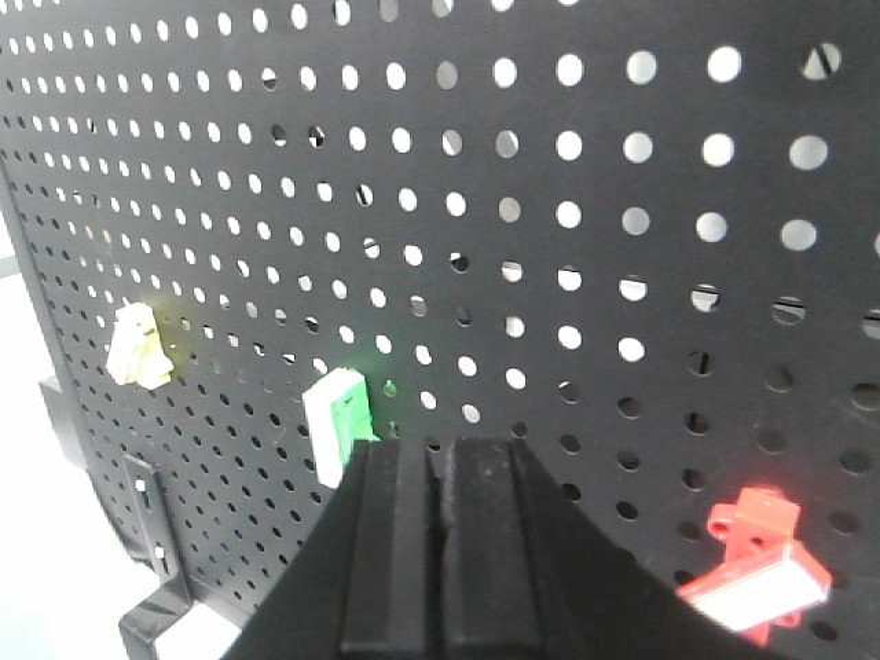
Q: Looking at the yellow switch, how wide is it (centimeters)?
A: About 2.3 cm
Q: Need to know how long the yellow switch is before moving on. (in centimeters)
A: About 3.6 cm
